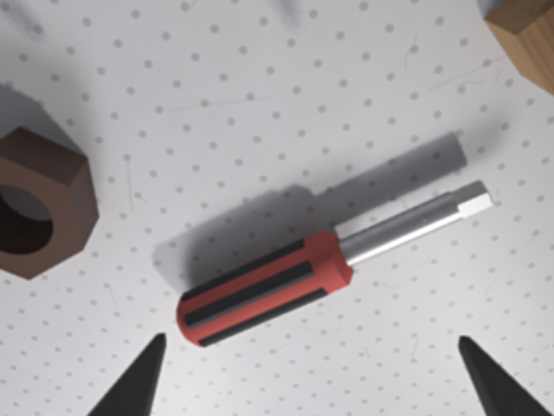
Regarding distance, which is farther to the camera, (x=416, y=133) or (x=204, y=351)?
(x=204, y=351)

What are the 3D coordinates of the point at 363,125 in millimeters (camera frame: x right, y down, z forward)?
(27, -26, 164)

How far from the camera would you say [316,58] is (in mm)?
153

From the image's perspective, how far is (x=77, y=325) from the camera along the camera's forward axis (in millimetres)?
201

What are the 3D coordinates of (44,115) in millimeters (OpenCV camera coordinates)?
(-71, -28, 159)

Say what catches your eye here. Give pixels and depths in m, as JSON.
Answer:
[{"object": "screwdriver", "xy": [311, 268], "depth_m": 0.167}, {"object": "nut", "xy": [7, 229], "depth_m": 0.167}]

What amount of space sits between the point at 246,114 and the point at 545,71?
0.082 m

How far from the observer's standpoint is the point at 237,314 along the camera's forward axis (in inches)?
6.87

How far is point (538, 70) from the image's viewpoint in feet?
0.446

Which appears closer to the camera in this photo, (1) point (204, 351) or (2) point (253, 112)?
(2) point (253, 112)

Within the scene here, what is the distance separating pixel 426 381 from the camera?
0.223 metres

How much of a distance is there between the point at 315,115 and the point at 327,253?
0.143ft

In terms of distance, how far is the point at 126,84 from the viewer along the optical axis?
15.5cm

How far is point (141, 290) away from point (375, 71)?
113mm

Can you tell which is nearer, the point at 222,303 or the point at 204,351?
the point at 222,303

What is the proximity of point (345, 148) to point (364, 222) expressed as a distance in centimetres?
2.9

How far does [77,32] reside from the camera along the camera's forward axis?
14.7 cm

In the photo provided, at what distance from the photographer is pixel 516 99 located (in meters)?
0.162
